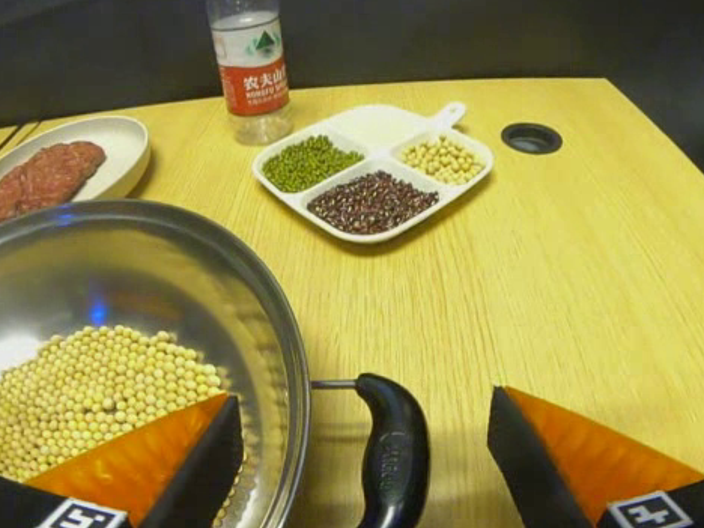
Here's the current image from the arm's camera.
depth of the pot at pixel <66, 285>	253 mm
farther one between the spot at pixel <282, 113> and the spot at pixel <400, 202>	the spot at pixel <282, 113>
Euclidean the pot at pixel <66, 285>–the spot at pixel <689, 337>	363 mm
the spot at pixel <689, 337> distance from viewpoint	225 mm
direct distance the spot at pixel <400, 202>–the spot at pixel <142, 42>	383 mm
depth to the spot at pixel <354, 282>	288 mm
more distant of the spot at pixel <142, 42> / the spot at pixel <474, 358>	the spot at pixel <142, 42>
